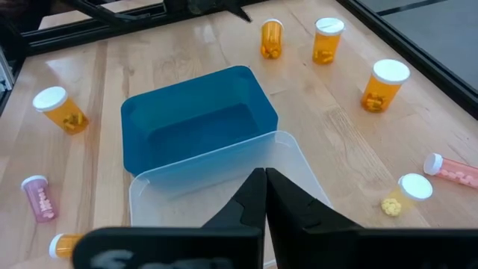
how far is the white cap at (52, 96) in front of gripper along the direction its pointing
roughly 25.0 centimeters
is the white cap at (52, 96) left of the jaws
yes
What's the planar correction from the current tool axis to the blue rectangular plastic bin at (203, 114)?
7.0 centimeters to the left and 4.9 centimeters down
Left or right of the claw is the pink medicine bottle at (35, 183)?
left
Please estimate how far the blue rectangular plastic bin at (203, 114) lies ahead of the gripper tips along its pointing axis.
roughly 27.9 centimeters
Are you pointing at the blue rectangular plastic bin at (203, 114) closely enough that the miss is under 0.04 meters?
no
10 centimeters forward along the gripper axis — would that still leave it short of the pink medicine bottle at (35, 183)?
yes
